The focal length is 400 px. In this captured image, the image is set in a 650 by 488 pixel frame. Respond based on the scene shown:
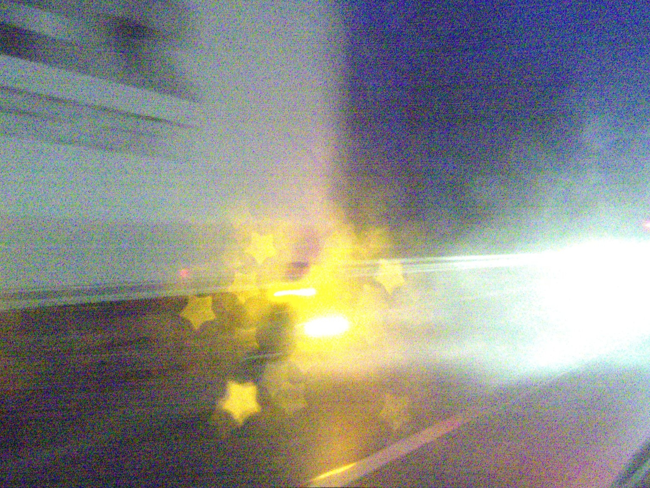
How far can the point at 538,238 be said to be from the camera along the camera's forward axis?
51.5 metres

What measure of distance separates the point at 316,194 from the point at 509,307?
10136mm

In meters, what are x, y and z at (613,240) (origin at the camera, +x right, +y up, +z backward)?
(45.19, 0.44, -62.11)

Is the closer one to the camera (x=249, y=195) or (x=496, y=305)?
(x=249, y=195)

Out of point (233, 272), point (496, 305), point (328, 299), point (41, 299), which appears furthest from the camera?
point (328, 299)

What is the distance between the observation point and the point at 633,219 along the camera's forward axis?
70.7 m

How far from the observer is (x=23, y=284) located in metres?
2.47

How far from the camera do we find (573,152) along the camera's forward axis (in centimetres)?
6050

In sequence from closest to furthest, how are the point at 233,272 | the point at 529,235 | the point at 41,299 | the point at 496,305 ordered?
the point at 41,299, the point at 233,272, the point at 496,305, the point at 529,235

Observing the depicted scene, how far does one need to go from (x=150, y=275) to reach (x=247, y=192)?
1044mm

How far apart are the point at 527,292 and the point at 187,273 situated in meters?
10.7

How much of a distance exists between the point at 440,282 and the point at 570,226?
44.2 m

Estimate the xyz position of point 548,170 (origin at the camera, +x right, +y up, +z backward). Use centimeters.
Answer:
(3293, 1036, -5838)

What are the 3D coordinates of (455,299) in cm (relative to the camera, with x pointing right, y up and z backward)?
(318, -131, -979)

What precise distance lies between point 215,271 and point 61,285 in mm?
1029

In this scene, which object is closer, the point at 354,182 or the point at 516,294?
the point at 516,294

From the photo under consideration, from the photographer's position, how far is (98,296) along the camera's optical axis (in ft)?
8.87

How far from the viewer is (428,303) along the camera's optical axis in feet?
30.1

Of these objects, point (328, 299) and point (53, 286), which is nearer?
point (53, 286)

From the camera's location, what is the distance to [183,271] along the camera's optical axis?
10.2 ft

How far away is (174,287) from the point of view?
3037 millimetres

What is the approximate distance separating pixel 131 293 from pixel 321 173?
36.6 metres

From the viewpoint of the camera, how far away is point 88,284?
2695mm
